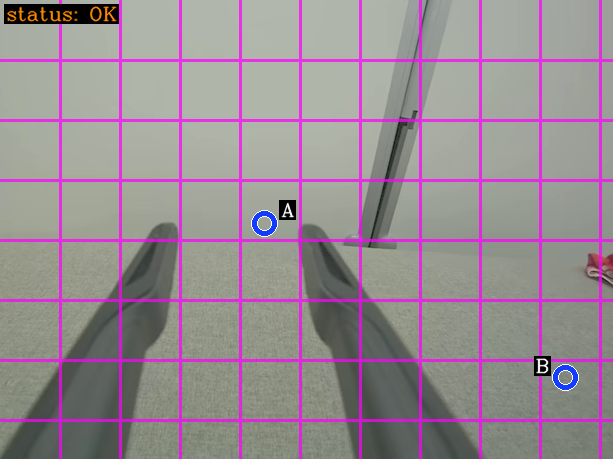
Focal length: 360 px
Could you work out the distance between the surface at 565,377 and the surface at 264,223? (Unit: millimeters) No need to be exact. Roughly 552 millimeters
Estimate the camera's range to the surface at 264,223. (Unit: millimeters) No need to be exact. Roughly 770 millimeters
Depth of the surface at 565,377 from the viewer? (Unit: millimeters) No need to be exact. Roughly 320 millimeters
